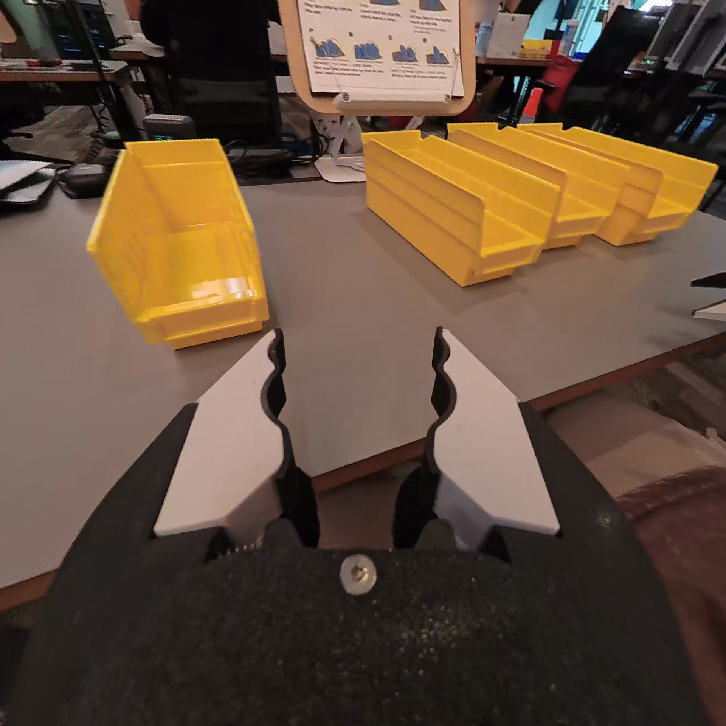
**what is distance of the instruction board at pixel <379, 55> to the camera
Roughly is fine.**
50 centimetres.

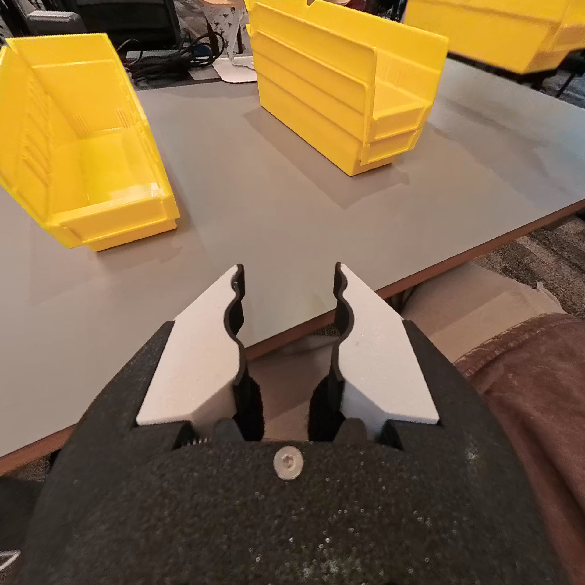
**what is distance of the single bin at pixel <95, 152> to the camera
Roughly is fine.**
34 centimetres.

